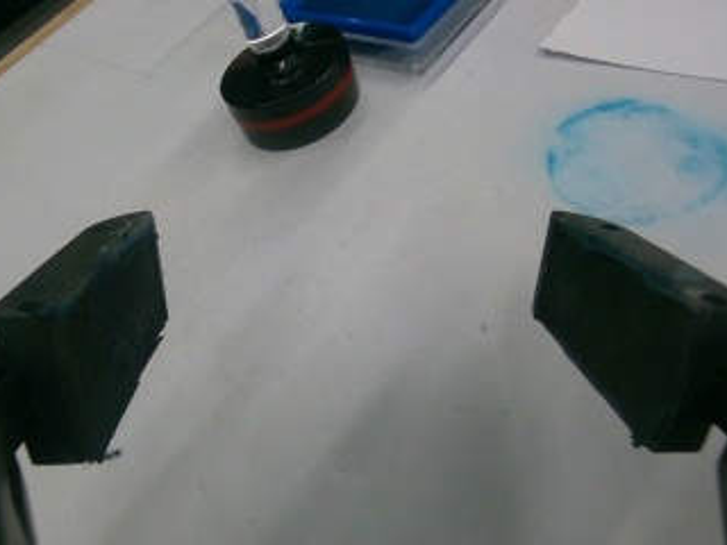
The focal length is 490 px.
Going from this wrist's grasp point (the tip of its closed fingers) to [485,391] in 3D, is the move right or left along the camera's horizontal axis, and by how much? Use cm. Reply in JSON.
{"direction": "right", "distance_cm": 3.3}

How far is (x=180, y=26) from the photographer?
0.943ft

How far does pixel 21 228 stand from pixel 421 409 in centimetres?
20.3

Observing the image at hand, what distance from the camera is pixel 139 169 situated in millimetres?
215

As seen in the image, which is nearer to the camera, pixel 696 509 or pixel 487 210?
pixel 696 509

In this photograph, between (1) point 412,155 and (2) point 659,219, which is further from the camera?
(1) point 412,155

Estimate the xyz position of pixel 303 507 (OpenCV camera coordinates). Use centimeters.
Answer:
(-1.5, 5.7, 11.8)

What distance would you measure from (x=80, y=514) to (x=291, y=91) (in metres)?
0.150

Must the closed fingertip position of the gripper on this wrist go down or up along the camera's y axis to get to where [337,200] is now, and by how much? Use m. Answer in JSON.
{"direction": "up", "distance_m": 0.020}

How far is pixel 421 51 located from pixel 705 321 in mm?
153

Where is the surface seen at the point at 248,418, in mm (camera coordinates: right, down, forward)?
(-32, 40, 134)

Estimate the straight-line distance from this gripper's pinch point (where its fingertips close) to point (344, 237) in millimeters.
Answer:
54

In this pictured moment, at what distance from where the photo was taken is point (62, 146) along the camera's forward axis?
24.7cm

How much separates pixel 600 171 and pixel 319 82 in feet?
0.323

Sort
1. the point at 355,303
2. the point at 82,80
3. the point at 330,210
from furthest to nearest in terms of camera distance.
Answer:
the point at 82,80
the point at 330,210
the point at 355,303

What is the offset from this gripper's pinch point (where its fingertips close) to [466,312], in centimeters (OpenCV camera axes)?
(3.1, 1.5, 2.8)

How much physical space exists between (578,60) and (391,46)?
0.068 m

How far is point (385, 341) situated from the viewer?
5.38 inches

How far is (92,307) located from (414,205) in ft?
0.359

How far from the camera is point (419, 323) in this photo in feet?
0.449

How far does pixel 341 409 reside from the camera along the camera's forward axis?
12.9 cm

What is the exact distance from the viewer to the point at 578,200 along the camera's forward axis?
14.6cm

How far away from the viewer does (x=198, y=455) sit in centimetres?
13.1

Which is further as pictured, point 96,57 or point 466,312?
point 96,57

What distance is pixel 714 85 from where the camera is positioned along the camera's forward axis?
0.156m

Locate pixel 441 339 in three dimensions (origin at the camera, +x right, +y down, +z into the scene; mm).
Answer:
(20, 18, 133)

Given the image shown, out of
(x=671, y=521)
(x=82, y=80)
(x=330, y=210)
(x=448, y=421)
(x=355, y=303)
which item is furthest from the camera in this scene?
(x=82, y=80)
